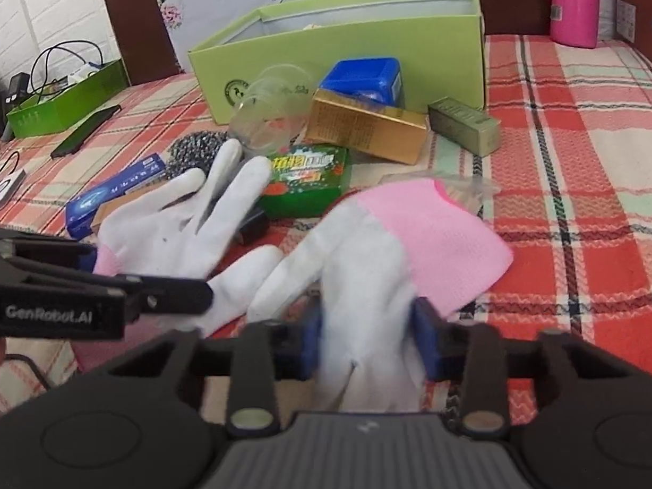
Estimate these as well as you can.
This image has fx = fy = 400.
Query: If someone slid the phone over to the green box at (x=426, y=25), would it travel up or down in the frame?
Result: Up.
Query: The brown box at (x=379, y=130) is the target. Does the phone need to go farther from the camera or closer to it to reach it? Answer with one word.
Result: Closer.
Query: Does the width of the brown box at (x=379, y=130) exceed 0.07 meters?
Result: No.
